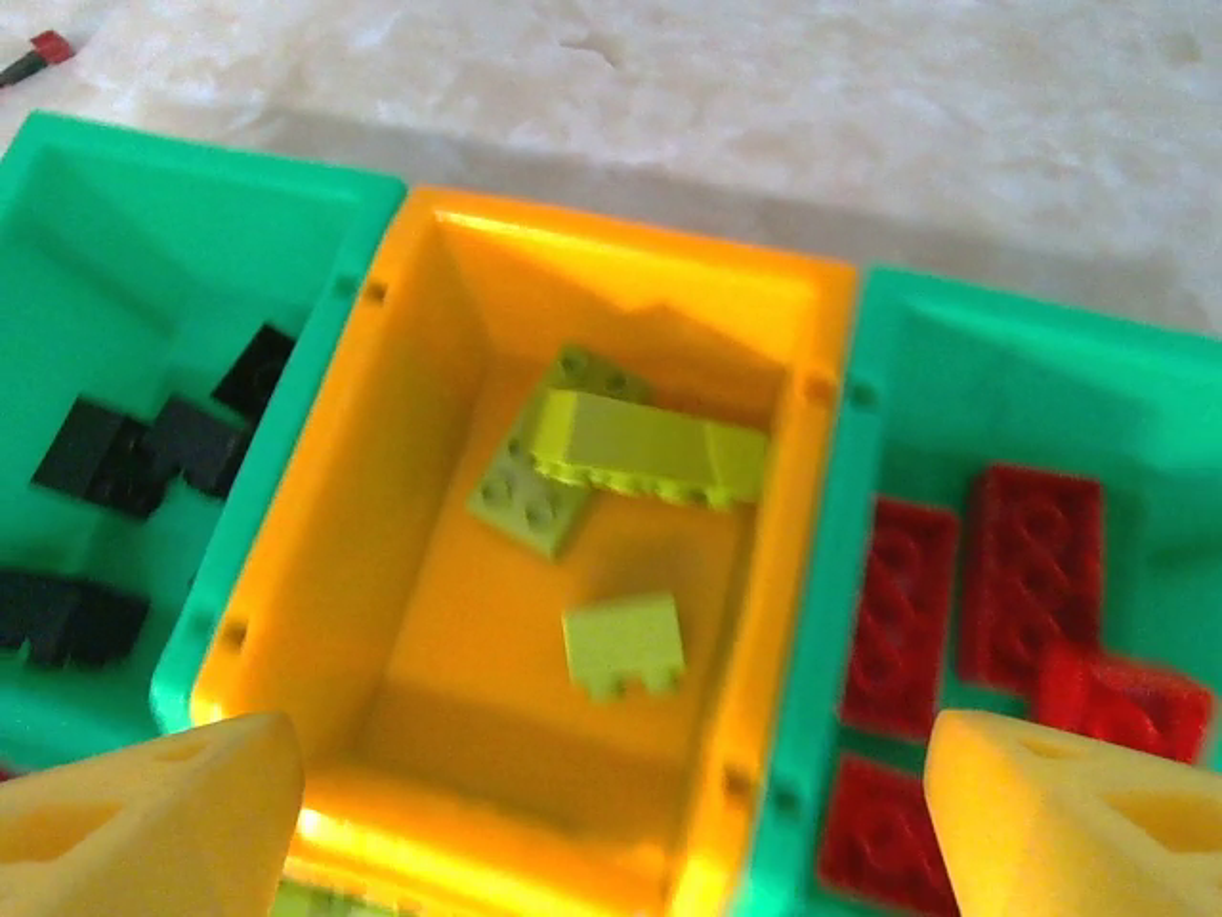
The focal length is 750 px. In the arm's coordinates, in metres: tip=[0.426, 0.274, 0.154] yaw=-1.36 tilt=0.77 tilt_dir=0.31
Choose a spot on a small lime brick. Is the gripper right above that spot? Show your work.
Small lime brick: at (625, 646)
Going straight down, the gripper lands at: (659, 729)
Error right in the picture ≈ -0.008 m
Error up in the picture ≈ 0.022 m
Picture right, in the arm's axes = (cos(yaw), sin(yaw)) = (cos(-1.36), sin(-1.36)) = (0.209, -0.978)
Picture up, in the arm's axes = (-sin(yaw), cos(yaw)) = (0.978, 0.209)
Move = error right × picture right + error up × picture up = -0.008 × (0.209, -0.978) + 0.022 × (0.978, 0.209) = (0.020, 0.012) m
Target = tip + move = (0.426, 0.274) + (0.020, 0.012) = (0.446, 0.286) m
Length of the move = √(0.020² + 0.012²) = 0.023 m
Lined up (within 0.02 m)? 0.023 ≥ 0.02, so no
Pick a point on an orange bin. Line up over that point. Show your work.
Orange bin: at (430, 574)
Going straight down, the gripper lands at: (659, 729)
Error right in the picture ≈ -0.073 m
Error up in the picture ≈ 0.048 m
Picture right, in the arm's axes = (cos(yaw), sin(yaw)) = (cos(-1.36), sin(-1.36)) = (0.209, -0.978)
Picture up, in the arm's axes = (-sin(yaw), cos(yaw)) = (0.978, 0.209)
Move = error right × picture right + error up × picture up = -0.073 × (0.209, -0.978) + 0.048 × (0.978, 0.209) = (0.032, 0.081) m
Target = tip + move = (0.426, 0.274) + (0.032, 0.081) = (0.458, 0.355) m
Length of the move = √(0.032² + 0.081²) = 0.087 m
Lined up before moving (within 0.02 m)? 0.087 ≥ 0.02, so no
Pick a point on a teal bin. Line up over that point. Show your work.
Teal bin: at (1146, 411)
Going straight down, the gripper lands at: (659, 729)
Error right in the picture ≈ 0.129 m
Error up in the picture ≈ 0.078 m
Picture right, in the arm's axes = (cos(yaw), sin(yaw)) = (cos(-1.36), sin(-1.36)) = (0.209, -0.978)
Picture up, in the arm's axes = (-sin(yaw), cos(yaw)) = (0.978, 0.209)
Move = error right × picture right + error up × picture up = 0.129 × (0.209, -0.978) + 0.078 × (0.978, 0.209) = (0.103, -0.110) m
Target = tip + move = (0.426, 0.274) + (0.103, -0.110) = (0.529, 0.164) m
Length of the move = √(0.103² + (-0.110)²) = 0.151 m
Lined up before moving (within 0.02 m)? 0.151 ≥ 0.02, so no
